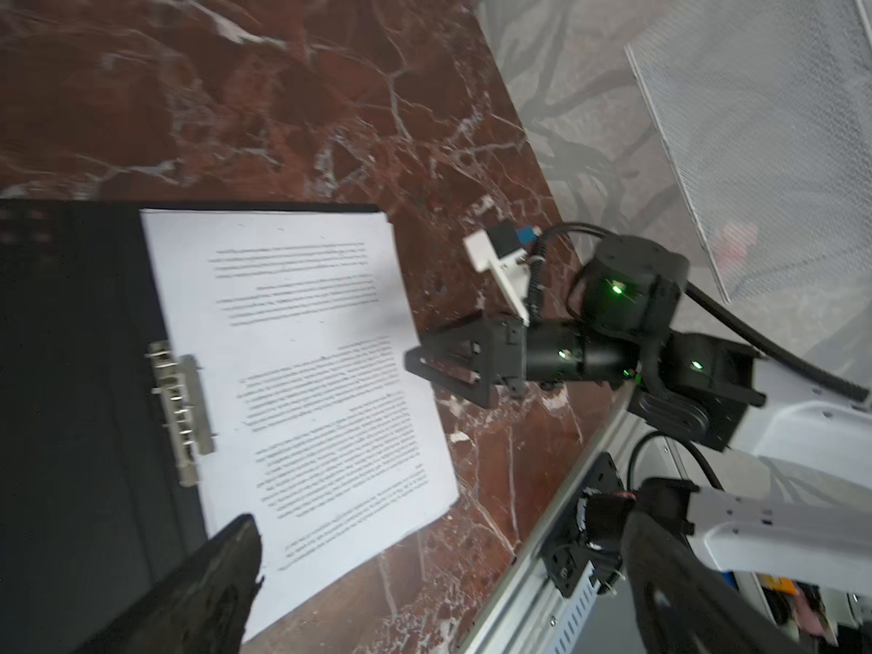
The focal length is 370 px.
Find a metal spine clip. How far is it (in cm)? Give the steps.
Pixel: (179, 389)
Endpoints: (166, 341), (198, 482)
Apparent span = sqrt((198 - 166)^2 + (482 - 341)^2) = 145 px
Physical span ≈ 9.9 cm
Depth = focal length * physical span / apparent span = 370 * 9.9 / 145 = 25.3 cm
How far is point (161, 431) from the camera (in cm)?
25.9
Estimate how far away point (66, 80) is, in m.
0.269
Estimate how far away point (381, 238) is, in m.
0.405
